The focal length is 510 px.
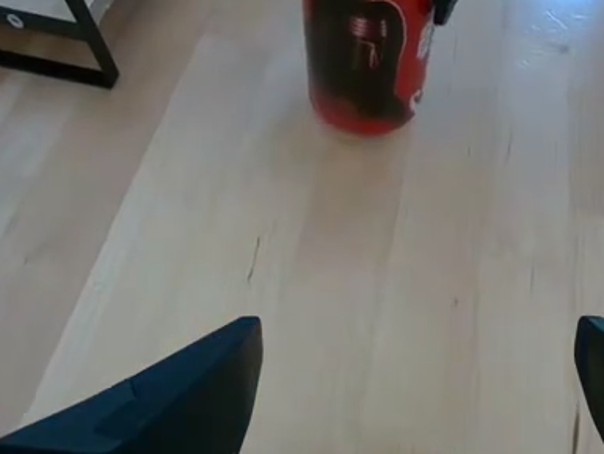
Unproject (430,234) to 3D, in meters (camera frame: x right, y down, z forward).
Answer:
(0.068, 0.004, 0.260)

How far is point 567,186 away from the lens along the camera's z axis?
0.895 feet

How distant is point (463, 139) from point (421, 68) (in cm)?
6.0

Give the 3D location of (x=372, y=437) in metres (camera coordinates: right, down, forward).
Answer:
(0.031, 0.092, 0.215)

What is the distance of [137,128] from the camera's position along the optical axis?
29.5 centimetres

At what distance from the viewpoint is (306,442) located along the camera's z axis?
216 millimetres

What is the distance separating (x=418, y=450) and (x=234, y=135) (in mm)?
189

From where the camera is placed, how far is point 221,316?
0.798 ft

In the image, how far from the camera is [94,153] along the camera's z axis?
28.8cm

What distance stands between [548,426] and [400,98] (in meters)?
0.173

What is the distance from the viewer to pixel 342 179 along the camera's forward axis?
277mm

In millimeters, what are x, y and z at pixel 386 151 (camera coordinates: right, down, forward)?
(48, -42, 286)

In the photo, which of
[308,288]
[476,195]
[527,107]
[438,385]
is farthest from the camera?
[527,107]

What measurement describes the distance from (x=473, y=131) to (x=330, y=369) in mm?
162

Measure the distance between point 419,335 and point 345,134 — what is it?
0.122 m

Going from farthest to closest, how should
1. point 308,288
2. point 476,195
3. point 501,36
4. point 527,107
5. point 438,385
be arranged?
point 501,36 → point 527,107 → point 476,195 → point 308,288 → point 438,385

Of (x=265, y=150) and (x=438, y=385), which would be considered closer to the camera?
(x=438, y=385)

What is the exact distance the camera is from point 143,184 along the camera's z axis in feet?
0.912

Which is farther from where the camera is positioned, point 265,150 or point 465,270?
point 265,150

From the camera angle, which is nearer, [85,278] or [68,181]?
[85,278]

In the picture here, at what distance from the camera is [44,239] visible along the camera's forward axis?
0.867 ft

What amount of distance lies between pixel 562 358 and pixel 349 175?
144 mm

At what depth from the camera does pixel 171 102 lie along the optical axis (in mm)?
304
